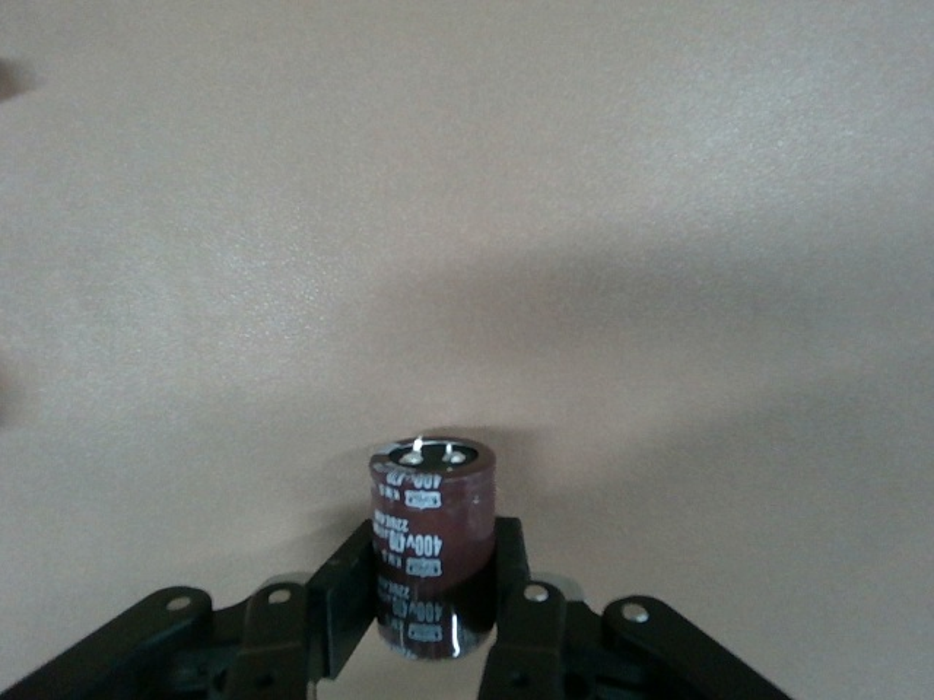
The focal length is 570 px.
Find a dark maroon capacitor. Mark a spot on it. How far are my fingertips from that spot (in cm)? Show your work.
Where the fingertips would meet: at (436, 570), depth ~ 16.4 cm
Dark maroon capacitor: at (432, 481), depth ~ 12.2 cm
Forward = object depth - fingertip depth = 12.2 - 16.4 = -4.2 cm
Right of the fingertips ~ 0.2 cm
Down from the fingertips ~ -3.5 cm
Distance = sqrt(forward**2 + right**2 + down**2) = sqrt((-4.2)**2 + 0.2**2 + (-3.5)**2) = 5.5 cm
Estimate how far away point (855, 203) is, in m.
0.157
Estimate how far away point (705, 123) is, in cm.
15.4
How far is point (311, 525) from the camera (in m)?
0.166
